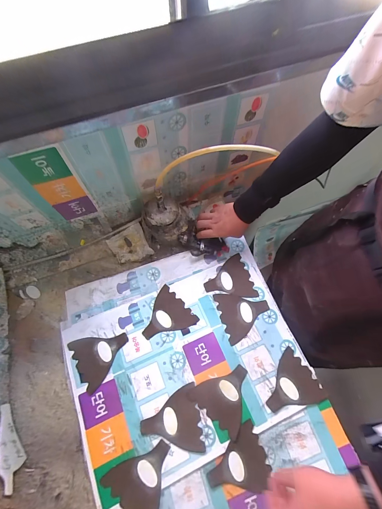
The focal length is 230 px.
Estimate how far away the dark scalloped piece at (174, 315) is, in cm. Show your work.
Endpoints: (145, 338), (183, 301)
Actual size ≈ 13.3 cm
Apparent size = √((183 − 145)² + (338 − 301)²) = 53 px
Distance from the camera = focal length × actual size / apparent size = 230 × 13.3 / 53 = 57.7 cm
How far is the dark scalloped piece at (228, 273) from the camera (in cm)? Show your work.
Endpoints: (203, 284), (254, 285)
Actual size ≈ 13.4 cm
Apparent size = √((254 − 203)² + (285 − 284)²) = 51 px
Distance from the camera = focal length × actual size / apparent size = 230 × 13.4 / 51 = 60.4 cm
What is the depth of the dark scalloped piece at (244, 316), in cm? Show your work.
Endpoints: (216, 308), (269, 308)
Actual size ≈ 13.3 cm
Apparent size = 269 − 216 = 53 px
Distance from the camera = focal length × actual size / apparent size = 230 × 13.3 / 53 = 57.7 cm
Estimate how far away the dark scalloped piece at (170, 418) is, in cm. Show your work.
Endpoints: (191, 382), (191, 452)
Actual size ≈ 15.0 cm
Apparent size = 452 − 382 = 70 px
Distance from the camera = focal length × actual size / apparent size = 230 × 15.0 / 70 = 49.3 cm
